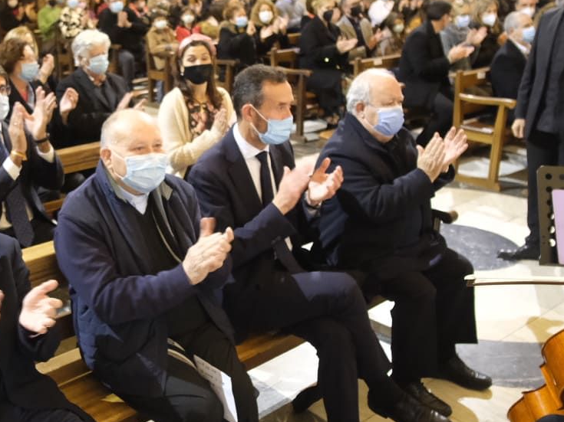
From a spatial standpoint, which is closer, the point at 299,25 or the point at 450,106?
the point at 450,106

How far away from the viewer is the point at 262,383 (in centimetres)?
357

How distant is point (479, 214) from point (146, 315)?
4131 millimetres

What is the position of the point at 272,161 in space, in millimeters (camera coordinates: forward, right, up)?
(3225, -56, 219)

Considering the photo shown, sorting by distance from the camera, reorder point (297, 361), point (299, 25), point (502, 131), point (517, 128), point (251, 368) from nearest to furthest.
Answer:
point (251, 368), point (297, 361), point (517, 128), point (502, 131), point (299, 25)

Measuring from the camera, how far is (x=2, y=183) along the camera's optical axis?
124 inches

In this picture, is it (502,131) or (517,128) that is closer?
(517,128)

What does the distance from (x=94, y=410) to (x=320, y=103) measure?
612 centimetres

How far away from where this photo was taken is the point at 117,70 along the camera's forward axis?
33.6ft

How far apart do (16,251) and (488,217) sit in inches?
172

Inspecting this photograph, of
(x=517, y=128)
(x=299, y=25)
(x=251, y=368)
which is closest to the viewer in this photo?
(x=251, y=368)

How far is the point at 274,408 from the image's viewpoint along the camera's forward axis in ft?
11.1

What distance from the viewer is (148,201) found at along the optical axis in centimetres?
253

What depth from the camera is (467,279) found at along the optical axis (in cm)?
354

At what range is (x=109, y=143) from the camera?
238 centimetres

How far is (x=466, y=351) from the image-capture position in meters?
3.99

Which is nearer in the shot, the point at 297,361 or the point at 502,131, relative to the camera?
the point at 297,361

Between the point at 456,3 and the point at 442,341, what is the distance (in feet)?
18.1

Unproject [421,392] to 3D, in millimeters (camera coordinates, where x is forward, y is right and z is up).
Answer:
(3402, 601, -813)

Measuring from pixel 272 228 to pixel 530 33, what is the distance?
4.85 m

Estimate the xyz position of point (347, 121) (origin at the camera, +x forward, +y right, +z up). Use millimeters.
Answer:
(3381, 280, 406)

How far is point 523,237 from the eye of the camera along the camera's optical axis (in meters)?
5.52

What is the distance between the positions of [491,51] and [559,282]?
204 inches
